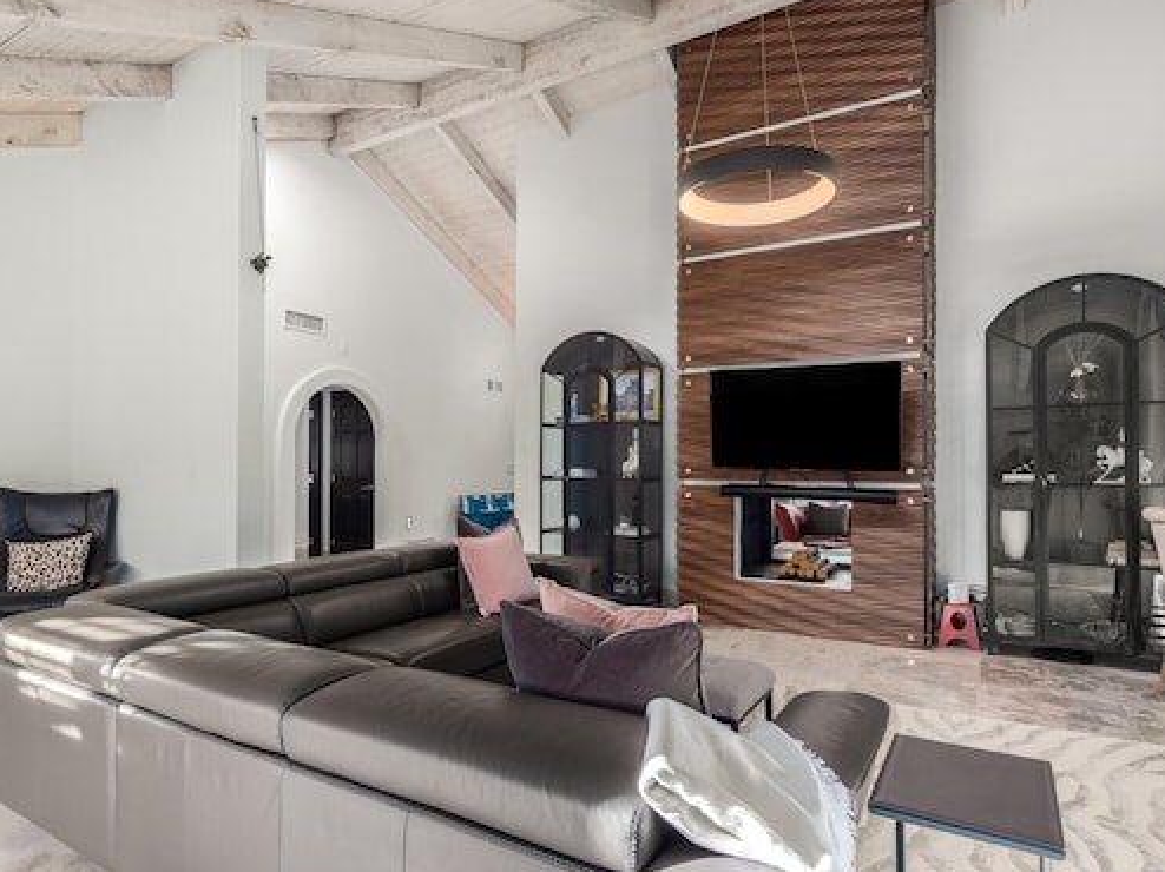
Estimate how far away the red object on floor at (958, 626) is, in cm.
496.5
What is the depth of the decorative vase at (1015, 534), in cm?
475.0
